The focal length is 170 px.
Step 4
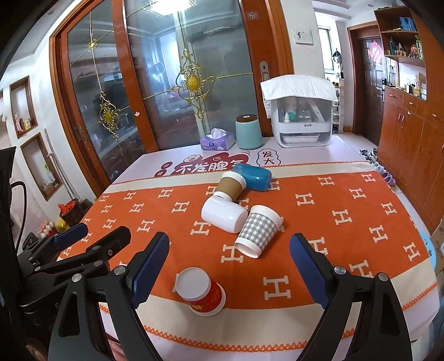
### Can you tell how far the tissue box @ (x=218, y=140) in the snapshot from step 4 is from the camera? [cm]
Around 75.5cm.

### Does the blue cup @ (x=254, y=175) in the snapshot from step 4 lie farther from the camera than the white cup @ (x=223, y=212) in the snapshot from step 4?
Yes.

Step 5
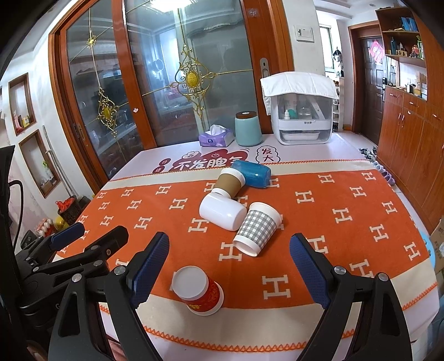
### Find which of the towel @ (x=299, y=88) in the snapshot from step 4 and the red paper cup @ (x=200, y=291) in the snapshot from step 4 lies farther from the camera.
The towel.

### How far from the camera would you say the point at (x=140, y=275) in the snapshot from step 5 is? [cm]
Around 7.0cm.

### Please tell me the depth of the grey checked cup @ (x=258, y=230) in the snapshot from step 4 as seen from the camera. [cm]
Around 30.9cm.

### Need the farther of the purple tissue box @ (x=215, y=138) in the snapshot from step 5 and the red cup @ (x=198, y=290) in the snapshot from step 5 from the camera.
The purple tissue box.

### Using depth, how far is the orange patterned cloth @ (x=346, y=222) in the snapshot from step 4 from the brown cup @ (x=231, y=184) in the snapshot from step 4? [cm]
Around 31.4cm.

